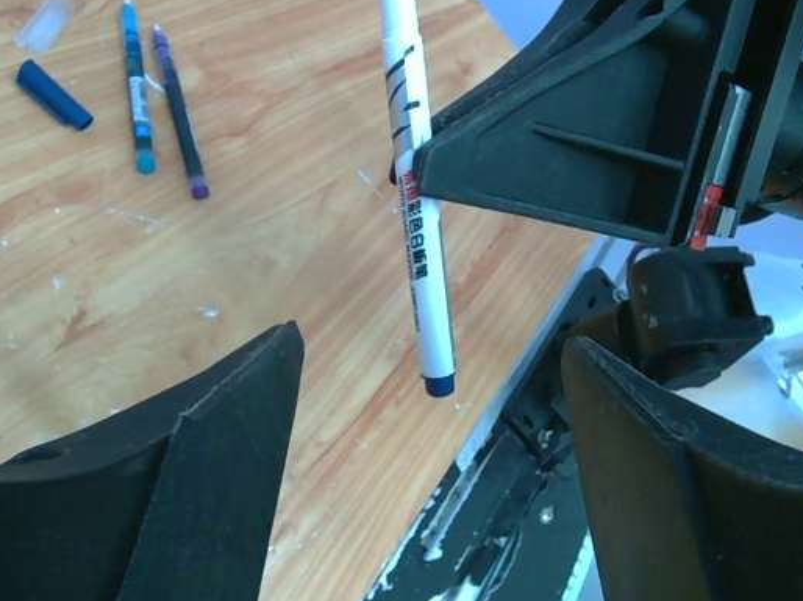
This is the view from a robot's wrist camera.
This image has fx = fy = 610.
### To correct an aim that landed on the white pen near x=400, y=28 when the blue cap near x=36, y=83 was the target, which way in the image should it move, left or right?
left

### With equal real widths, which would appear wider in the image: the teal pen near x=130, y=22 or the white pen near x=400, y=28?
the white pen

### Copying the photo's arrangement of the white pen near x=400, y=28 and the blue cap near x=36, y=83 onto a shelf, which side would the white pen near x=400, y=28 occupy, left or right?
right

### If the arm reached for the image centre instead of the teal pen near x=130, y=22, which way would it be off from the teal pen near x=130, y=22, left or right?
right

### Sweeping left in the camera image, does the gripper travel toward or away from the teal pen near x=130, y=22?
toward

